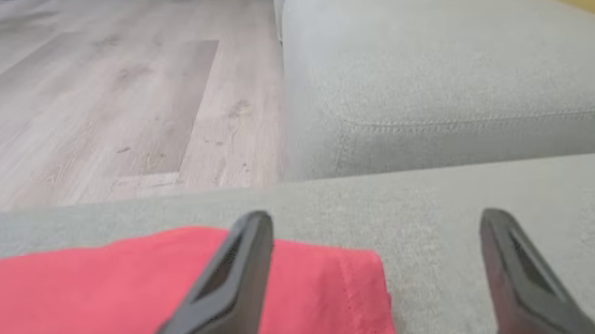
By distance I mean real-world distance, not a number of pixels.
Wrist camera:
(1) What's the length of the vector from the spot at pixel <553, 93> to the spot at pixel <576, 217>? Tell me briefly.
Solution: ~0.32 m
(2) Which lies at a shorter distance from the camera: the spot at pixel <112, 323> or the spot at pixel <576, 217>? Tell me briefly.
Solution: The closer one is the spot at pixel <112, 323>.
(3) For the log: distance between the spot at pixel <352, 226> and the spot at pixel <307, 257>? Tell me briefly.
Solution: Straight line: 0.08 m.
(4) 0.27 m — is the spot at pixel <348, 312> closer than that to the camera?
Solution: yes
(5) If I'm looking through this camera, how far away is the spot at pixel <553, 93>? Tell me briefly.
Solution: About 0.54 m from the camera.
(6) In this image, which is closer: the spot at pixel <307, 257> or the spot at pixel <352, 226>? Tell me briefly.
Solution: The spot at pixel <307, 257> is nearer the lens.
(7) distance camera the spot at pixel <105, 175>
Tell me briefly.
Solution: Its depth is about 1.20 m.
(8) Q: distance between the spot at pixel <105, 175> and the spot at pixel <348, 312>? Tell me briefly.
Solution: roughly 1.09 m
